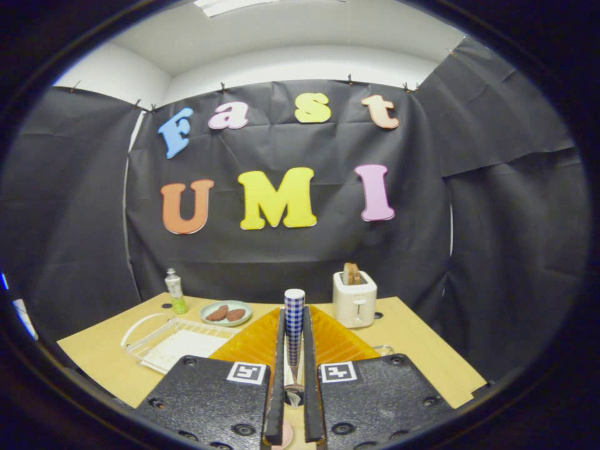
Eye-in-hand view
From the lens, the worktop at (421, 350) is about 33 centimeters away.
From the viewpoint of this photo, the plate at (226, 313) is 64 centimeters away.
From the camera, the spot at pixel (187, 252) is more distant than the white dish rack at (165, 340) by 48 centimeters.
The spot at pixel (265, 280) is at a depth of 88 centimeters.
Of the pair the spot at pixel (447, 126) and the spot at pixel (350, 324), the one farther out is the spot at pixel (447, 126).
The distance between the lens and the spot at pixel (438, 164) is 84 centimeters.
